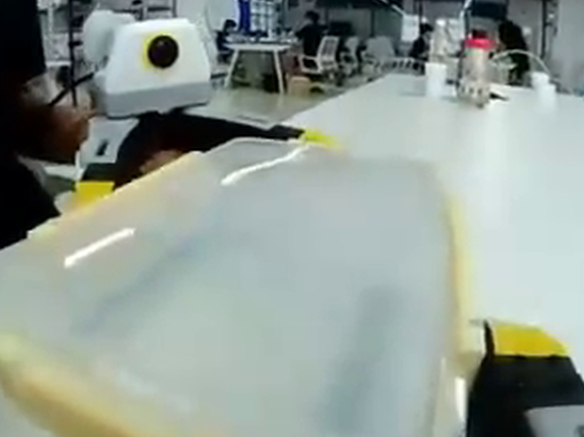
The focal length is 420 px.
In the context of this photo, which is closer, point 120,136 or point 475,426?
point 475,426

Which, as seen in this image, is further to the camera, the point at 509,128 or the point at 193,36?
the point at 509,128

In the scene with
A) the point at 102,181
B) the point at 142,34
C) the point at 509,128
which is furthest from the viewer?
the point at 509,128

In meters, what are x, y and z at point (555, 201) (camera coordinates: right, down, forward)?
(0.292, -0.004, 0.397)

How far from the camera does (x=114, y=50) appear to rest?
0.230 m

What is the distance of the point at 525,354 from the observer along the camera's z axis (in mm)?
86

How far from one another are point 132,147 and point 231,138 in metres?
0.069

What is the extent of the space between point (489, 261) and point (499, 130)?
53.4cm

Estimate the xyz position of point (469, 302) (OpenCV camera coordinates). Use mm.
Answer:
(112, 56, 243)

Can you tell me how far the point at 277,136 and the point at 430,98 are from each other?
93.5 cm

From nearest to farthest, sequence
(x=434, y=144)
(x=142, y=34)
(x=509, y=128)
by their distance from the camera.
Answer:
(x=142, y=34) < (x=434, y=144) < (x=509, y=128)

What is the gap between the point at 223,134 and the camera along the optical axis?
0.282 meters

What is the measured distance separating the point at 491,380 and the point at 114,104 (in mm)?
250

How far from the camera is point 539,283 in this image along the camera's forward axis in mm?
260

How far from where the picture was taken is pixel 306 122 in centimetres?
70.7

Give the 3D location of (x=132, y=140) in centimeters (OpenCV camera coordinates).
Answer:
(-10.1, -4.8, 24.8)

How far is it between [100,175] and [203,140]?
0.098m

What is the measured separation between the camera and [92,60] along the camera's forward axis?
245 millimetres

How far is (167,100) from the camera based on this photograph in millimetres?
262

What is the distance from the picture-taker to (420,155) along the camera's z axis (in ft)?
1.773

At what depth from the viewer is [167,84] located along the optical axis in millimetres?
255

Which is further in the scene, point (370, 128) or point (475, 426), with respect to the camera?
point (370, 128)

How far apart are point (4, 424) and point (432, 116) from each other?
0.843 meters
